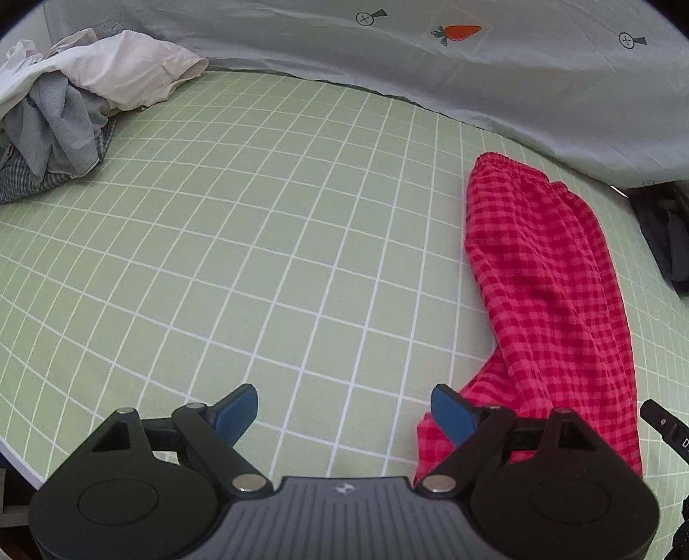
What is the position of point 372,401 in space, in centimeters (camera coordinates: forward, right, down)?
(23.2, 2.2, 6.5)

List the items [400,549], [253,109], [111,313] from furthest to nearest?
[253,109] → [111,313] → [400,549]

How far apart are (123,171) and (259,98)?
22.9 centimetres

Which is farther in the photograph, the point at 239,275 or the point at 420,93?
the point at 420,93

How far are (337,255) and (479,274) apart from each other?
12.8 cm

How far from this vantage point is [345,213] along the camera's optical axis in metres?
0.306

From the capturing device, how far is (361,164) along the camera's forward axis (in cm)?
34.3

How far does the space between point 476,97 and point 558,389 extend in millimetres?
450

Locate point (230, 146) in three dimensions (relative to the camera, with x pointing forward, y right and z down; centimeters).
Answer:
(33.7, -13.8, -20.4)

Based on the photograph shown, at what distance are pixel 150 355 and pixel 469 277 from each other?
0.959ft

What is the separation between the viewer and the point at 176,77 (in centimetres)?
37.8

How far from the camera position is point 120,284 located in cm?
24.5

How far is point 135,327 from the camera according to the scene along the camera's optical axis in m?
0.231

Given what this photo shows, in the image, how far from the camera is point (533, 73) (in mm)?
316

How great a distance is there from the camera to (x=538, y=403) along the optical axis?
200 mm

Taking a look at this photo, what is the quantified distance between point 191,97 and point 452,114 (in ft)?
1.410

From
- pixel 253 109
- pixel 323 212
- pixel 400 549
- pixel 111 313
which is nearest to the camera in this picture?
pixel 400 549

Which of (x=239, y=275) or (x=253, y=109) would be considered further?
(x=253, y=109)

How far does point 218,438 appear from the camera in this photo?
0.076 m

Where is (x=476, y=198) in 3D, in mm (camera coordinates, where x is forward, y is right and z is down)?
(302, 140, -121)

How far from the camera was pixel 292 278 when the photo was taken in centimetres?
26.7

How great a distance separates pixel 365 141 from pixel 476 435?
0.382 m

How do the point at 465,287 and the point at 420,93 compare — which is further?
the point at 420,93
